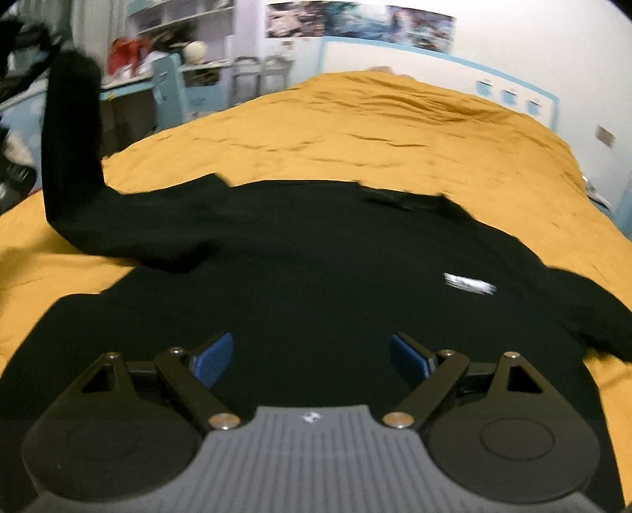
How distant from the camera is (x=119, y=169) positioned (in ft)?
1.71

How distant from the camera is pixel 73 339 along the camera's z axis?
19.1cm

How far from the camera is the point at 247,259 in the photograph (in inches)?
12.60

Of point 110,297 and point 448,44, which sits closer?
point 110,297

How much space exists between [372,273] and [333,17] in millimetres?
2064

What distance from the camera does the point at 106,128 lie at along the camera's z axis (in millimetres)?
1897

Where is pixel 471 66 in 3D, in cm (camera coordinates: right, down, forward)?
(95.5, -124.3, 135.5)

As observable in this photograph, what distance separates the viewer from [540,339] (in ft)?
0.83

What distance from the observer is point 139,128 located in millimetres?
2161

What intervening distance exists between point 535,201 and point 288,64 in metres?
1.80

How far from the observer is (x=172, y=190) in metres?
0.45

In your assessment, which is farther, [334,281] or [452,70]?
[452,70]

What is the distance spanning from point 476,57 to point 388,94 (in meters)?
0.76

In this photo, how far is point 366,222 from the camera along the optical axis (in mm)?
414

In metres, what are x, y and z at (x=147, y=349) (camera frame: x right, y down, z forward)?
(-0.138, 0.066, 0.207)

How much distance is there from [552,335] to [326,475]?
0.34 m

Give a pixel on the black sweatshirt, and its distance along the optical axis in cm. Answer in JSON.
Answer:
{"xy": [316, 253], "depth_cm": 33.5}

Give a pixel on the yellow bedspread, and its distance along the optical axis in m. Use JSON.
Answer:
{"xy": [356, 130], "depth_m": 0.959}

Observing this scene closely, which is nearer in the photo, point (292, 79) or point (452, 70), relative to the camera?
point (452, 70)
